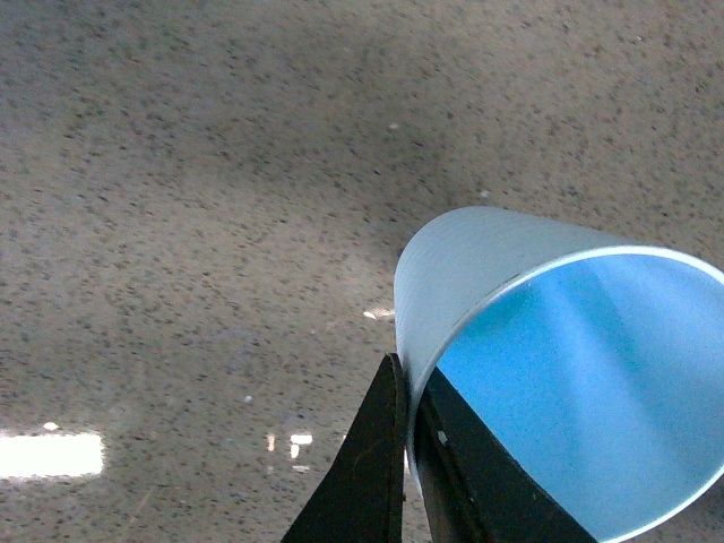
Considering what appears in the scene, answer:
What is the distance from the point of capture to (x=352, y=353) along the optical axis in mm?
214

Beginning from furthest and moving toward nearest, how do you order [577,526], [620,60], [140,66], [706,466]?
[620,60] → [140,66] → [706,466] → [577,526]

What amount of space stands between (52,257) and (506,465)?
0.670ft

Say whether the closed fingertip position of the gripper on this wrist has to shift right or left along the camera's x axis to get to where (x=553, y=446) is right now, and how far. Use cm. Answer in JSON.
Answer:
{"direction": "right", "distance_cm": 4.6}

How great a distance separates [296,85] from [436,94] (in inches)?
2.46

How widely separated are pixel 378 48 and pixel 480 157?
0.067m

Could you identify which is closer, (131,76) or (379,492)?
(379,492)

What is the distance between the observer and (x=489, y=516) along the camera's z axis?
5.8 cm

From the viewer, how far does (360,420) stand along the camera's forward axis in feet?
0.252

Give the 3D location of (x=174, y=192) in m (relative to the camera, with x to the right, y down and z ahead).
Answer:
(-0.081, -0.037, 0.196)

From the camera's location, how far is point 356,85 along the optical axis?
0.200 m

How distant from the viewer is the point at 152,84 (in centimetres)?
19.0

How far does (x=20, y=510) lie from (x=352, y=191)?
0.692ft

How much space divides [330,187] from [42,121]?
12.3 cm

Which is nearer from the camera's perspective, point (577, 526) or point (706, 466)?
point (577, 526)

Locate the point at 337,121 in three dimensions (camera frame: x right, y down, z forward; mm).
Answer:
(-11, -69, 201)

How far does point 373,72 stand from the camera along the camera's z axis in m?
0.200

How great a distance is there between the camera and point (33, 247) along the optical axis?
193mm

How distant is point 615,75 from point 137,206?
0.748ft

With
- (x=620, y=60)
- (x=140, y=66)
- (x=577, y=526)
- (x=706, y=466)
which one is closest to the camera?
(x=577, y=526)

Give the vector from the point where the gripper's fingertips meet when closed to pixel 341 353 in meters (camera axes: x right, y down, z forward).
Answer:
(-0.018, 0.014, 0.112)

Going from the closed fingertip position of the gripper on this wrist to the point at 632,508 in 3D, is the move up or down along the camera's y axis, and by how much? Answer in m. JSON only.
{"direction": "down", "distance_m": 0.033}

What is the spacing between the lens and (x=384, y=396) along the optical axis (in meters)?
0.083

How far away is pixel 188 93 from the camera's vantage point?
7.57 inches

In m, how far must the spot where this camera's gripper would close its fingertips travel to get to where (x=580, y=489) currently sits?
0.059

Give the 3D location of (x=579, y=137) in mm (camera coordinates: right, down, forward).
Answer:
(104, -67, 213)
